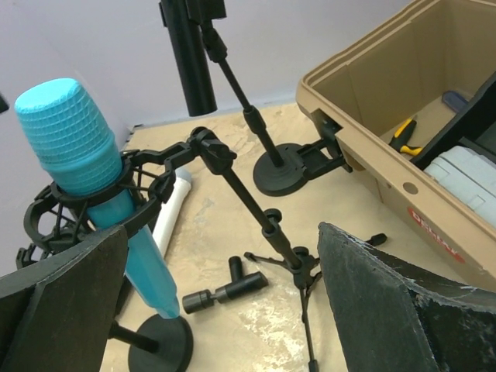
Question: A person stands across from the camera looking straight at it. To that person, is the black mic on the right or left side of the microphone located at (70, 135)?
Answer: left

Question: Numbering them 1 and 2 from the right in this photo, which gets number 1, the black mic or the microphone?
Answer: the black mic

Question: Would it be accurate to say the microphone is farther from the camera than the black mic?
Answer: no

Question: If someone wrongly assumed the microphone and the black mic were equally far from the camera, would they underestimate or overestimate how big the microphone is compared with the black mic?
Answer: overestimate

